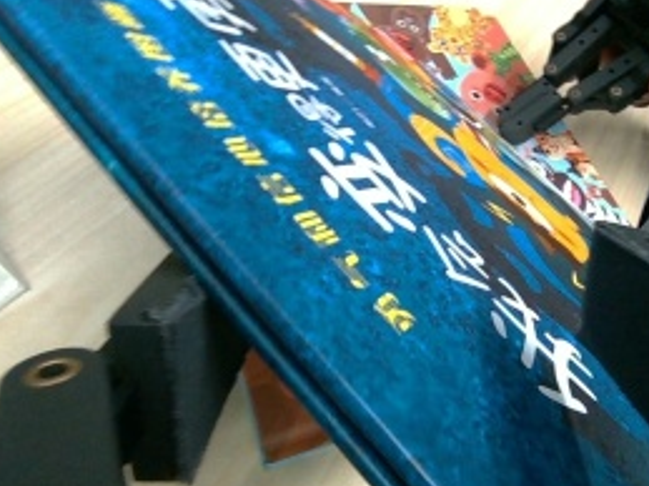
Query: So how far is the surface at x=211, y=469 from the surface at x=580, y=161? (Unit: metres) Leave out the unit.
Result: 0.285
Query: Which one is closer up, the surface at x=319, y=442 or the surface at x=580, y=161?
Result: surface at x=319, y=442
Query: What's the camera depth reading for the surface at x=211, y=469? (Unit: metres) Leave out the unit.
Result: 0.241
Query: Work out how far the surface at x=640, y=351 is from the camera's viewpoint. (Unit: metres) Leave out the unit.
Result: 0.082
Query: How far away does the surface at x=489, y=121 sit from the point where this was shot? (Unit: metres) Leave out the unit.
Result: 0.343
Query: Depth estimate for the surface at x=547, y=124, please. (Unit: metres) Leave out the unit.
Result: 0.318
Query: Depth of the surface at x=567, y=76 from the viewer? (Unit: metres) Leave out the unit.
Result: 0.321
